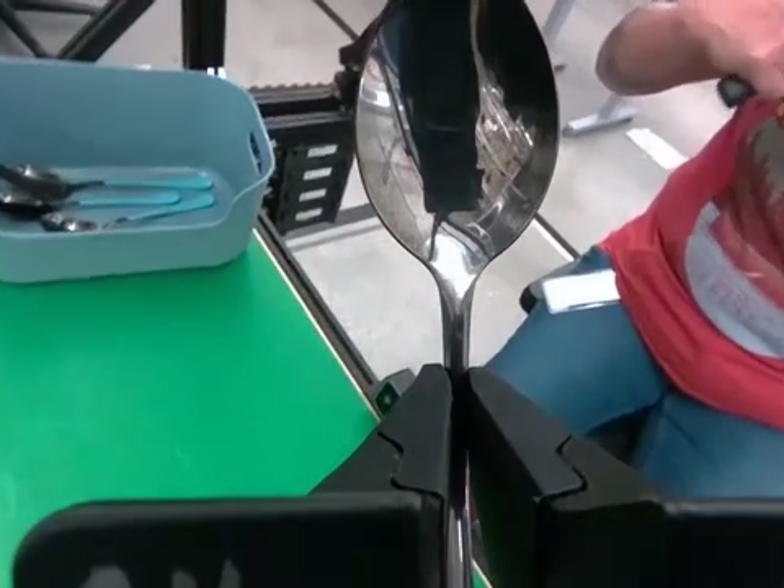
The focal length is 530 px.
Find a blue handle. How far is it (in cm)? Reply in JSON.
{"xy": [180, 182], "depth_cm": 58.6}
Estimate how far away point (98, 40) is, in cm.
50.8
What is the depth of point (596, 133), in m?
3.17
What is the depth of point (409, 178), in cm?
10.9
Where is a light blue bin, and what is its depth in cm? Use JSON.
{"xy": [46, 113], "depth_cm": 50.3}
